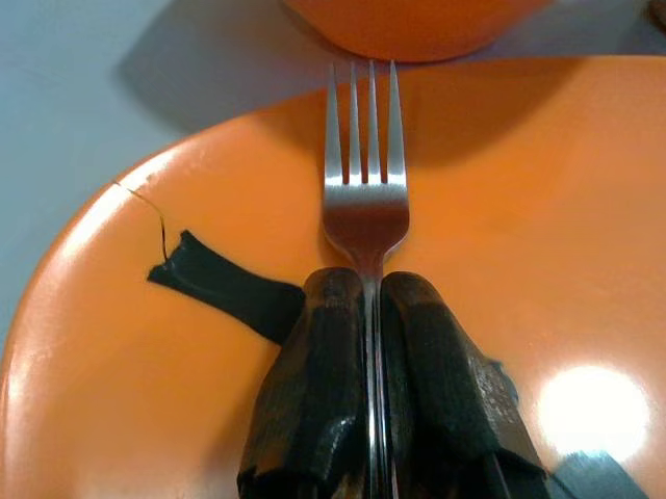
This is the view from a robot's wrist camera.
Query: From where this photo was taken, how far away is the metal fork at pixel (364, 199)? Report lengths in centimetres. No need to be exact.
Result: 12
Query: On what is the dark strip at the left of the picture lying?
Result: The dark strip is lying on an orange, plate-like surface.
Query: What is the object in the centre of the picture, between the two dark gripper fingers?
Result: A metal fork.
Query: Out of the spot at (318, 198) and the spot at (496, 42), which one is the farther away?
Result: spot at (496, 42)
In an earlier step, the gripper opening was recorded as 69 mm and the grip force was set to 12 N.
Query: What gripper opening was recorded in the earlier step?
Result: The recorded gripper opening was 69 mm.
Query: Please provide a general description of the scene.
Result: Two dark gripper fingers are positioned on either side of a silver fork, above a glossy orange plate with a dark strip and a thin crack-like line near its left edge. Another orange object is partly visible at the top, resting on a grey surface. A bright reflection appears on the plate at the lower right.
